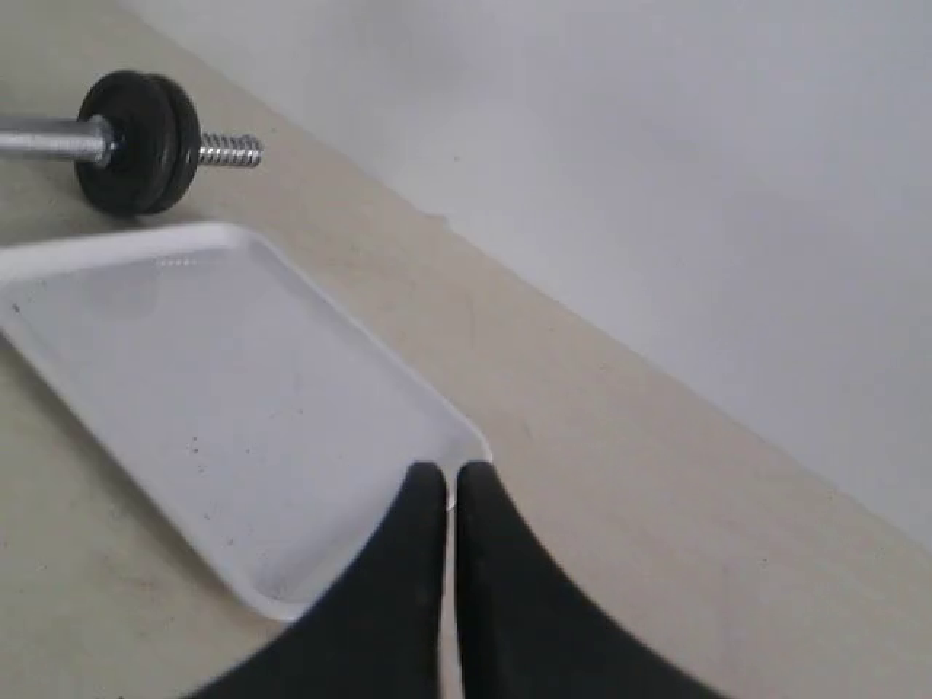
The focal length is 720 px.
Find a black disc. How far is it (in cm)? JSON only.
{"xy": [127, 98], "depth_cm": 44.9}
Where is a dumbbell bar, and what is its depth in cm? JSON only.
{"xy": [137, 146], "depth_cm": 44.3}
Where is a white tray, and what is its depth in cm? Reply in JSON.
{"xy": [270, 425], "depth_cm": 38.0}
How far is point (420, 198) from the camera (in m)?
0.711
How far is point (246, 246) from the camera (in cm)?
50.3
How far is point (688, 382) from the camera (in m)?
0.664
